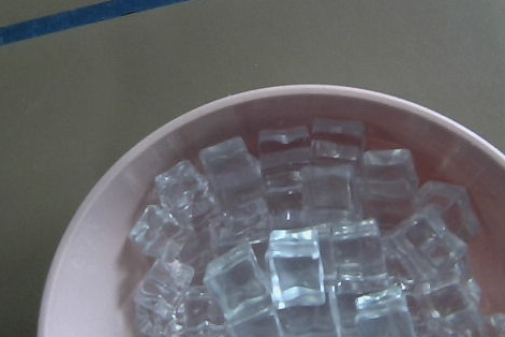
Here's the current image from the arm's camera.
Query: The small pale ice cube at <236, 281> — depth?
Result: 222 mm
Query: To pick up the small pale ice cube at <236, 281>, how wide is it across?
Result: 25 mm
